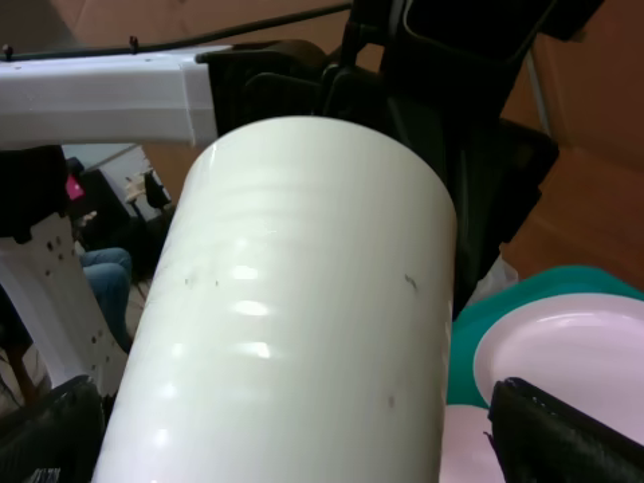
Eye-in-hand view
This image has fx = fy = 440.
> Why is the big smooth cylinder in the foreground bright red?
It isn't red; the big cylinder is white with a few small dark marks.
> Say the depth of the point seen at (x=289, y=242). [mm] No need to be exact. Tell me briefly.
The depth is 75mm.
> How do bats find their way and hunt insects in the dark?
Many bats use echolocation, making high-pitched calls and listening for the echoes.
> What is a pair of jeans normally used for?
Jeans are worn as clothing to cover the legs.
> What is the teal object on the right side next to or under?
Under a round pale pink dish
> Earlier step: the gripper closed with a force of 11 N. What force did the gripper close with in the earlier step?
11 N
